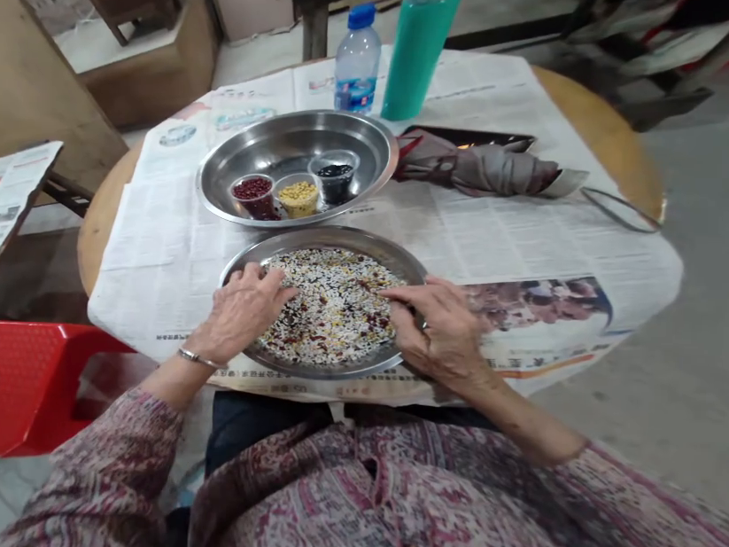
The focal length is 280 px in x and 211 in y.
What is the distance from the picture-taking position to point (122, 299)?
0.345m

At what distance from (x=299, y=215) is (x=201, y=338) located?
262 millimetres

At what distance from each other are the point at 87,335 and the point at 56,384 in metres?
0.124

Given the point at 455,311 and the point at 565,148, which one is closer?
the point at 455,311

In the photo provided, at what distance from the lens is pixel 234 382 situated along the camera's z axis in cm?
31.0

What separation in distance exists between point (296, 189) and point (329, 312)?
0.732 ft

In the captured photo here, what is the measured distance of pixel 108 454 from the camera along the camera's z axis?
0.163m

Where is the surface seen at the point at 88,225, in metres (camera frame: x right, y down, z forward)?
(-0.528, -0.134, 0.410)

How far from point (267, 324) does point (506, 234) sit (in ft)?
1.066

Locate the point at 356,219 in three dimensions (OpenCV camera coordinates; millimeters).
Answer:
(-13, -105, 446)

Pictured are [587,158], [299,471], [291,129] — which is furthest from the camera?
[587,158]

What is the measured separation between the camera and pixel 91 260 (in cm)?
37.7

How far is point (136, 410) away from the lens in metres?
0.187

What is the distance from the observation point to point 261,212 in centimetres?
40.8

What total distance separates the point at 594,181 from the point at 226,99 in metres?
0.660

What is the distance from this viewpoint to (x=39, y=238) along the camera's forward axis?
2.903 feet

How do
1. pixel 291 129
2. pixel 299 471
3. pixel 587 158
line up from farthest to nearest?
pixel 587 158
pixel 291 129
pixel 299 471

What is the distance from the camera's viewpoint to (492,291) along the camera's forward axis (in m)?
0.411

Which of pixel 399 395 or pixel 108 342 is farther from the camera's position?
pixel 108 342

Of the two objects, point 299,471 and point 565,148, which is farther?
point 565,148

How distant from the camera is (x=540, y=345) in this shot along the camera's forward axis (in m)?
0.393

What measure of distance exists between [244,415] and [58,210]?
170.1cm

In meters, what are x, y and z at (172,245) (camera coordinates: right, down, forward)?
(-0.300, -0.064, 0.394)
